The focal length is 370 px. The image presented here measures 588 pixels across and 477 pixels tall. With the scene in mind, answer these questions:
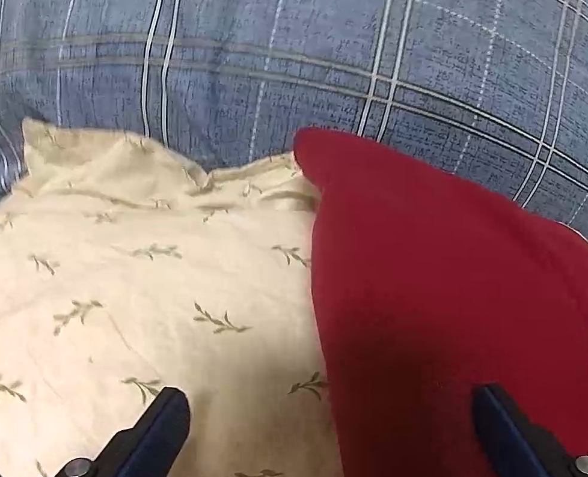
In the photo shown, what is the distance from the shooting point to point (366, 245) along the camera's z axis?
145 mm

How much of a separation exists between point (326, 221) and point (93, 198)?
154 mm

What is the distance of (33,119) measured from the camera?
0.21m

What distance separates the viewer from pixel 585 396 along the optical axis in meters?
0.10

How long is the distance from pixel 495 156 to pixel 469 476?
0.25 metres

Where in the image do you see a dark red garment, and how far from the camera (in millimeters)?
(457, 332), 118 millimeters

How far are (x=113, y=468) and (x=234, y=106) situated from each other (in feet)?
0.71

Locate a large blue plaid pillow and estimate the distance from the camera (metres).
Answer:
[326, 32], 0.218 metres

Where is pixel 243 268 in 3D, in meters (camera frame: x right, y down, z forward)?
(-0.026, 0.015, 0.186)

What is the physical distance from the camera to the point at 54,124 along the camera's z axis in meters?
0.21

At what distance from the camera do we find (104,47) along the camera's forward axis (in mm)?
200

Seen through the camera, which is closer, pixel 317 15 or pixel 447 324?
pixel 447 324

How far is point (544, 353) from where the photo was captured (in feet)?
0.39

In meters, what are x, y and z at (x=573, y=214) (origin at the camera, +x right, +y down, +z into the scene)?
(0.275, -0.033, 0.294)

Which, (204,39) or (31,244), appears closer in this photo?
(31,244)

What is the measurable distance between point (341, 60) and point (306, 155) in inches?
3.32

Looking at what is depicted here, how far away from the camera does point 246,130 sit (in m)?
0.24

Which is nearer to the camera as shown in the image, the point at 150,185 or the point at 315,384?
the point at 315,384

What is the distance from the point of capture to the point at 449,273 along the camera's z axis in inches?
5.37
